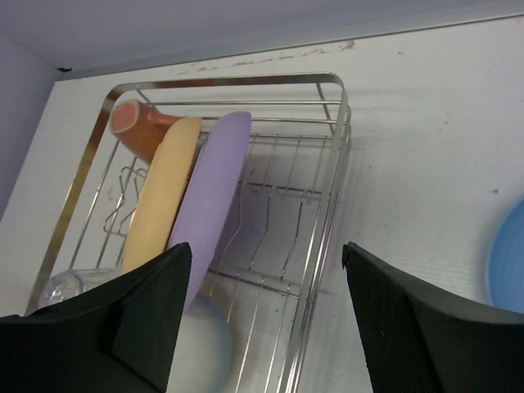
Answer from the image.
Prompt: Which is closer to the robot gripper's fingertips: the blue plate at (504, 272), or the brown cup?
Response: blue plate

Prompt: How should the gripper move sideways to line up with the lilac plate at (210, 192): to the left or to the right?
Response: left

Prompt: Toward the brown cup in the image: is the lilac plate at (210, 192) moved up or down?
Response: up

